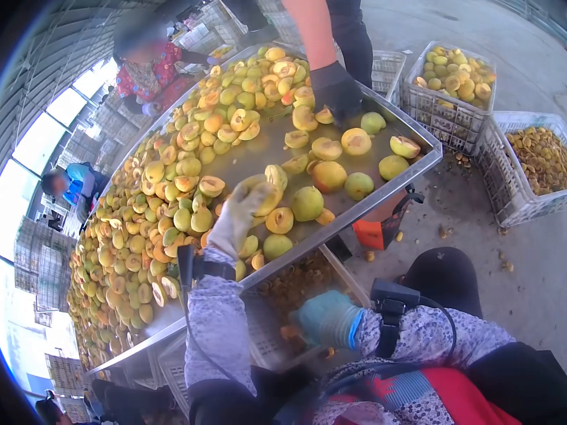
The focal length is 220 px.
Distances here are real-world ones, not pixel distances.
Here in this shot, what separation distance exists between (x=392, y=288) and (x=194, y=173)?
621 millimetres

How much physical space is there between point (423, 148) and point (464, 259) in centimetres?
23.5

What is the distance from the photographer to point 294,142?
1.630 feet

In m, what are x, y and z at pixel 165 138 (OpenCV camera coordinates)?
(-0.592, -0.363, 0.924)

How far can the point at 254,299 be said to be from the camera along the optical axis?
30.91 inches

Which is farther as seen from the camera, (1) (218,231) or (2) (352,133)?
(2) (352,133)

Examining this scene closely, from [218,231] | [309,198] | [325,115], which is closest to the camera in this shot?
[218,231]

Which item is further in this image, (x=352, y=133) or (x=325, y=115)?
(x=325, y=115)

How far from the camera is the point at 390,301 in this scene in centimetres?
24.3

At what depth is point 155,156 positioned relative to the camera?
0.92 m

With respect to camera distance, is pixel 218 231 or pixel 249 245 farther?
pixel 249 245

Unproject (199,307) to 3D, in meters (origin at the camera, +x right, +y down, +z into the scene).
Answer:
(-0.127, 0.138, 0.285)

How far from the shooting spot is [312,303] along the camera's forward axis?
31.3 cm

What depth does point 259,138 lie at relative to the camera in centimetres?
63.3

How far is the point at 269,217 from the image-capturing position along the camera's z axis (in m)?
0.44

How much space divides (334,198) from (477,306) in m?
0.34

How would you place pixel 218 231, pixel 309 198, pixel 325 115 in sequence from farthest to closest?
pixel 325 115, pixel 309 198, pixel 218 231

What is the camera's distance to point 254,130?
0.57m

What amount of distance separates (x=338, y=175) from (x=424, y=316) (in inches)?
11.77

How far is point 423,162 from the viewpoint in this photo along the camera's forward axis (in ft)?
1.05

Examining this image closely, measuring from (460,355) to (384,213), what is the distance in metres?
0.58

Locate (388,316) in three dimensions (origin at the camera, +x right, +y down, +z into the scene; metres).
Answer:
(0.133, 0.136, 0.236)

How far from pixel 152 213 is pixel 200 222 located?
0.918ft
